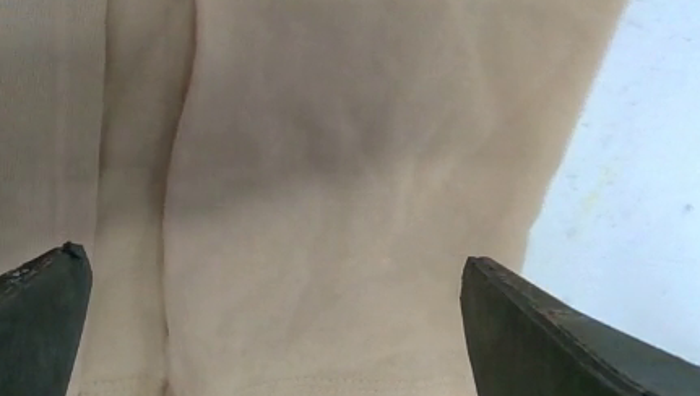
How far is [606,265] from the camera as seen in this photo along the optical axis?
27.1cm

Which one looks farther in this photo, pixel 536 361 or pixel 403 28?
pixel 403 28

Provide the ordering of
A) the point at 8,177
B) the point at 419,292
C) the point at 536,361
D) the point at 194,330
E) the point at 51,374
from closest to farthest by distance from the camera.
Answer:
1. the point at 536,361
2. the point at 51,374
3. the point at 8,177
4. the point at 194,330
5. the point at 419,292

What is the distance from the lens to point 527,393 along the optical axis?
0.109 m

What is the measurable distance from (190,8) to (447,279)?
12.8 centimetres

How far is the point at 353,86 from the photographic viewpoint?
0.182m

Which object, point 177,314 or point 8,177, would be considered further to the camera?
point 177,314

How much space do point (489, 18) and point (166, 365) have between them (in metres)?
0.132

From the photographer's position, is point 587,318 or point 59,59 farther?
point 59,59

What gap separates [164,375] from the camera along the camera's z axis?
0.202 m

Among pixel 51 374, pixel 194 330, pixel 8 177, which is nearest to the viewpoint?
pixel 51 374

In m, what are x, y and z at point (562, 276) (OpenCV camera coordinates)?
(0.077, 0.029, 0.264)

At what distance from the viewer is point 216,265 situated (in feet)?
0.629

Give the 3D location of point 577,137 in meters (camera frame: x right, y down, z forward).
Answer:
(0.071, -0.019, 0.228)

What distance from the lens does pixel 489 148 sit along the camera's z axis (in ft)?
0.700

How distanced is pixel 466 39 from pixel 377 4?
0.030 m

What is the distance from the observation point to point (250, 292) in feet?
0.664

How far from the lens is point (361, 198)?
0.202 m

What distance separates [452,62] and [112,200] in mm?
96

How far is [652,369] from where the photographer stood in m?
0.089

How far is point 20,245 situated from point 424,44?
0.371 ft

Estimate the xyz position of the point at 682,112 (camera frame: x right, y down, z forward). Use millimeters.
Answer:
(111, -29, 244)
